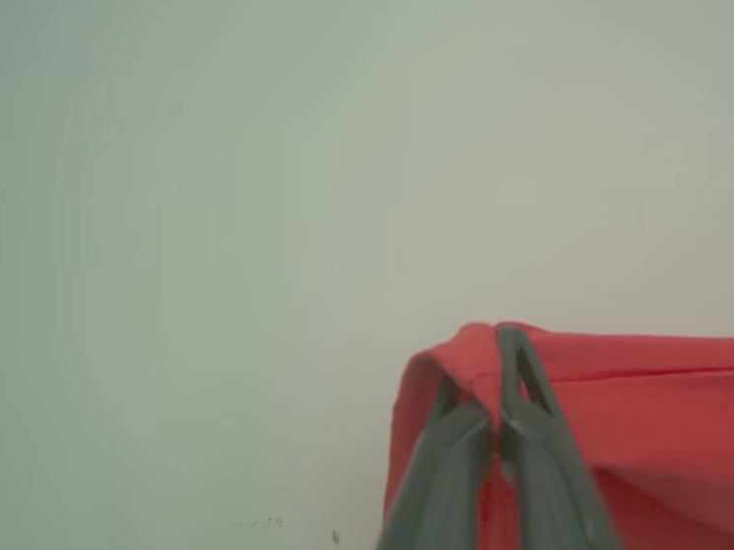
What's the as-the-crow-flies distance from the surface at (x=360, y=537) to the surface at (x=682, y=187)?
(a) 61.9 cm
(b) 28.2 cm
b
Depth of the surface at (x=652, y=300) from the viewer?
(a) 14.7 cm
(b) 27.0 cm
b
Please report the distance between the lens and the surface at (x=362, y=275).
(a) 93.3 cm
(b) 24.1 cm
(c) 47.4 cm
b
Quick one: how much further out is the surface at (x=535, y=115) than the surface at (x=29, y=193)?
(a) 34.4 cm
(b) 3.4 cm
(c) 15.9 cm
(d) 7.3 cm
b
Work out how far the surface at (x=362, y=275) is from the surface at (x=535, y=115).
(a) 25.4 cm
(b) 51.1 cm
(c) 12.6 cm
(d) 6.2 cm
c
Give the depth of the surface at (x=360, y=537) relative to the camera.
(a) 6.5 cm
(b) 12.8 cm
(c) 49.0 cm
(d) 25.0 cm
d
